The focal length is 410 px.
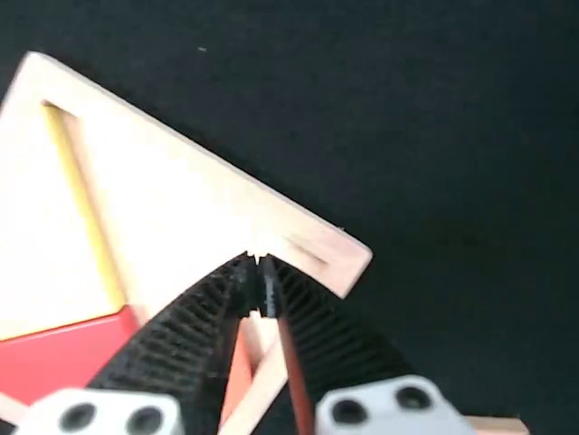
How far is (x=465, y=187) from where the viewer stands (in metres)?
0.14

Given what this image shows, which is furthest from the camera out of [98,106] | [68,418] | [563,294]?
[563,294]

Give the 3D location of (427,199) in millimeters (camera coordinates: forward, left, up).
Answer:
(140, -49, 4)

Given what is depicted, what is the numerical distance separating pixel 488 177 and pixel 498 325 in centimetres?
5.5

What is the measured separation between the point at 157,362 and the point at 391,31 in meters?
0.11

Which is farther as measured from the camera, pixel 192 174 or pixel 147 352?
pixel 192 174

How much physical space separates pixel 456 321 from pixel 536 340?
0.03 metres

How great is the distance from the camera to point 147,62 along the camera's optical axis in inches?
4.99

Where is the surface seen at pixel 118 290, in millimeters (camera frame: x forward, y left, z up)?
(140, 56, -27)

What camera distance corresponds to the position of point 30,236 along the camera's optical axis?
13.4cm

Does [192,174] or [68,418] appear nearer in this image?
[68,418]

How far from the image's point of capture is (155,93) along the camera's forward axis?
0.422 ft

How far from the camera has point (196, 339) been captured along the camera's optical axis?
9.3 centimetres

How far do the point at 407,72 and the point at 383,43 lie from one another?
0.47 inches

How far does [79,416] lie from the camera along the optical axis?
0.07 meters

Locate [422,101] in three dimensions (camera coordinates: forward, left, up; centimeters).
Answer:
(13.3, -4.5, 3.5)

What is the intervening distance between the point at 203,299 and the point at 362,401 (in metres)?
0.05

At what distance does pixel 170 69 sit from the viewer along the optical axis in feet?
0.42

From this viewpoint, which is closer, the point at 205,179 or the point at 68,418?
the point at 68,418

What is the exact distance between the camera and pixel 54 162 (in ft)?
0.42

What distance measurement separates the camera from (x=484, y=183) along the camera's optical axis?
0.458ft

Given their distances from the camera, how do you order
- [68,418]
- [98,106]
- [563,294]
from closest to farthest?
[68,418]
[98,106]
[563,294]

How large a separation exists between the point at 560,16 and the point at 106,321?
17.7cm
